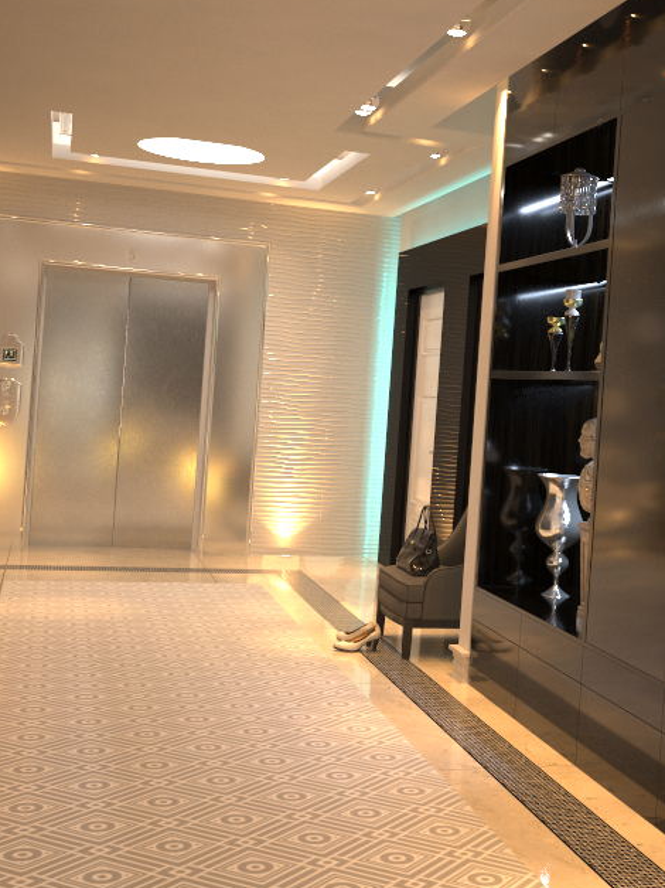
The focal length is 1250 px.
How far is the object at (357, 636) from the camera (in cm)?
616.8
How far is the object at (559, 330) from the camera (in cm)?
529.0
